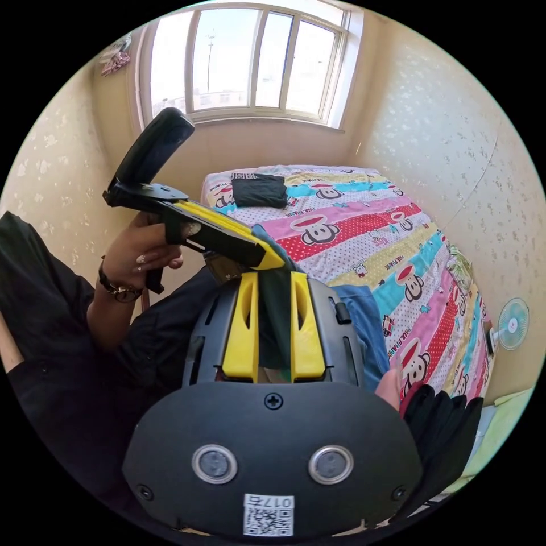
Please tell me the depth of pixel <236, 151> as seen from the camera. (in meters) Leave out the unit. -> 1.004
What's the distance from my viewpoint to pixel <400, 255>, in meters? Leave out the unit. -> 0.596
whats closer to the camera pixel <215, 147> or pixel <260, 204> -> pixel <260, 204>
